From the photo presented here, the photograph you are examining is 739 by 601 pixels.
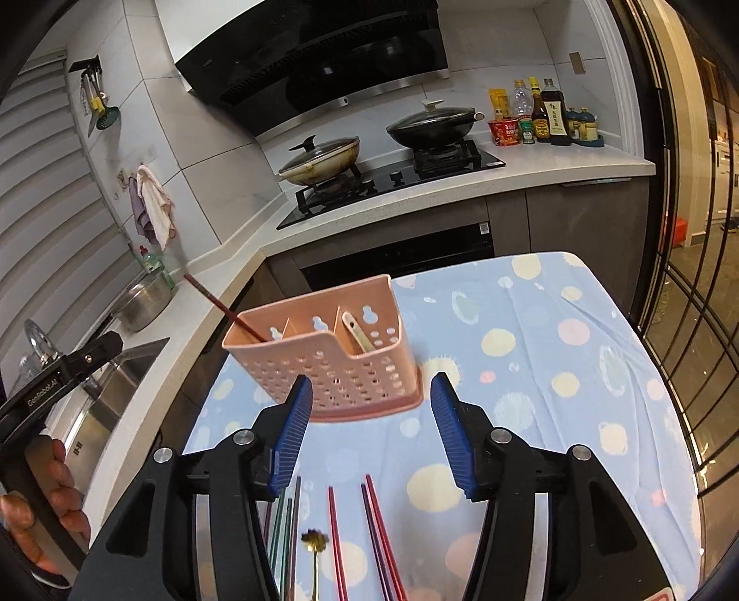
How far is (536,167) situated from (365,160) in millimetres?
775

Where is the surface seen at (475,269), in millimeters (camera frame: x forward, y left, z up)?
(437, -167, 67)

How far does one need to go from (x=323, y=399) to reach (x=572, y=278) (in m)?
0.41

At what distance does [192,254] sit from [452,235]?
874 millimetres

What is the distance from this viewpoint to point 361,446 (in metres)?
0.29

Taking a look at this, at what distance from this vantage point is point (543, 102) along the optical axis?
680 mm

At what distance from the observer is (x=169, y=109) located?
1.924ft

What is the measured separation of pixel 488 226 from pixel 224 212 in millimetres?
859

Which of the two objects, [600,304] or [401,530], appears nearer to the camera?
[401,530]

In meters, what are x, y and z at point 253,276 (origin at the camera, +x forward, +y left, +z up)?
(0.779, 0.342, 0.101)

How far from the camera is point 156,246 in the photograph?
839mm

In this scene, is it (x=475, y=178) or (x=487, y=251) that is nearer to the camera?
(x=475, y=178)

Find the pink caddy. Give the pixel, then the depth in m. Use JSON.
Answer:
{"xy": [323, 361], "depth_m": 0.263}

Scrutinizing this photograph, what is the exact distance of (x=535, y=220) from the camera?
68.9 cm

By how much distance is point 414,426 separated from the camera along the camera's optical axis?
0.29m

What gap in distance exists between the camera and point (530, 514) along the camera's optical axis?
0.04 m

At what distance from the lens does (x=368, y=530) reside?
0.710 feet

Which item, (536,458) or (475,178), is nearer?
(536,458)
